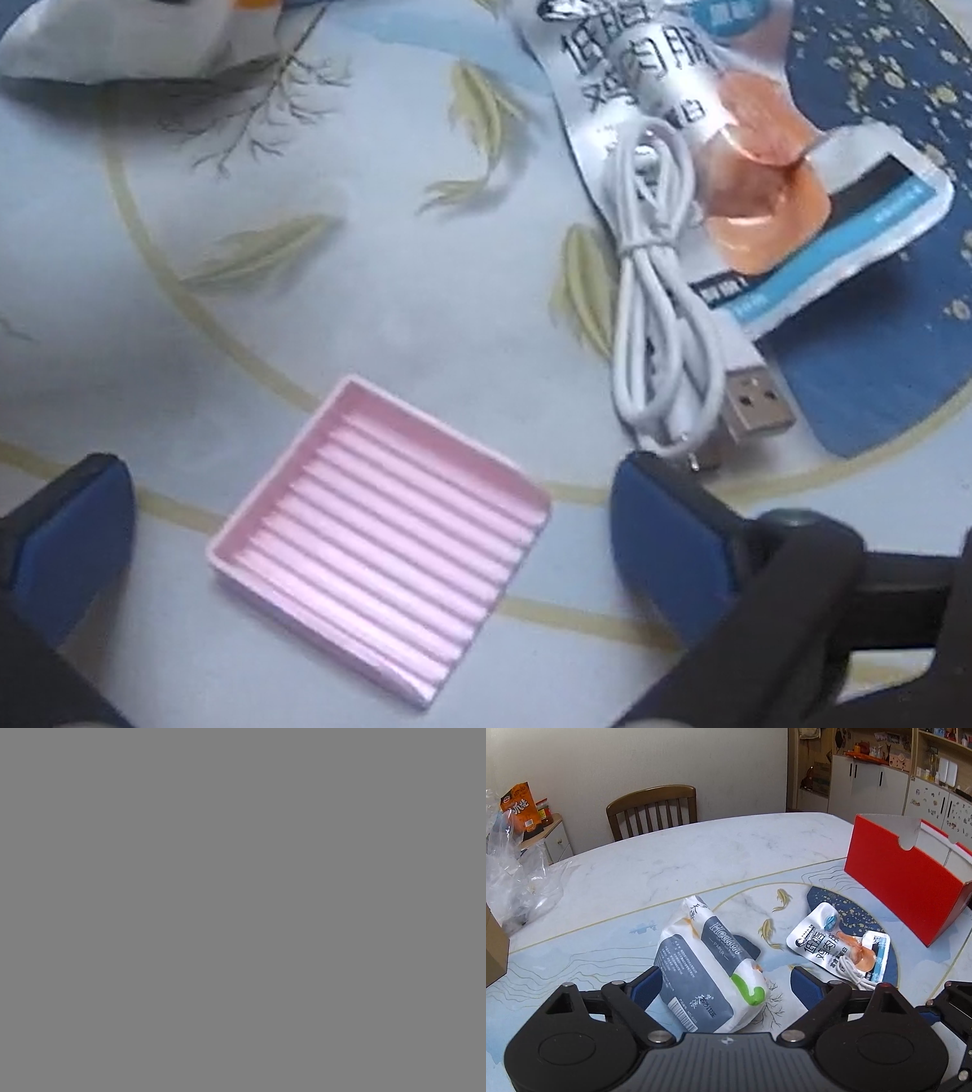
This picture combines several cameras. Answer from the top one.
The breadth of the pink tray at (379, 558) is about 4.4 centimeters.
